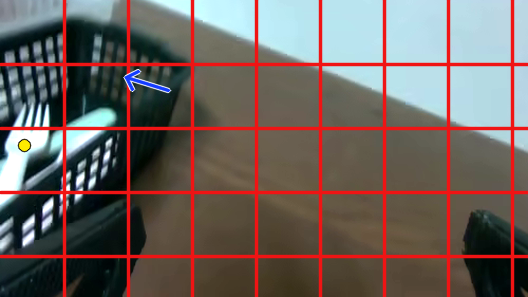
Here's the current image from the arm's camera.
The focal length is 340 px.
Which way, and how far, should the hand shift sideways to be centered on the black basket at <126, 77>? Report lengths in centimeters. 17.2 to the left
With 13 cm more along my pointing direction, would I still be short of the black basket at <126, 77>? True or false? true
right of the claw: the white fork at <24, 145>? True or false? false
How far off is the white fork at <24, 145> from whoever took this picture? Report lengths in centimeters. 26.4
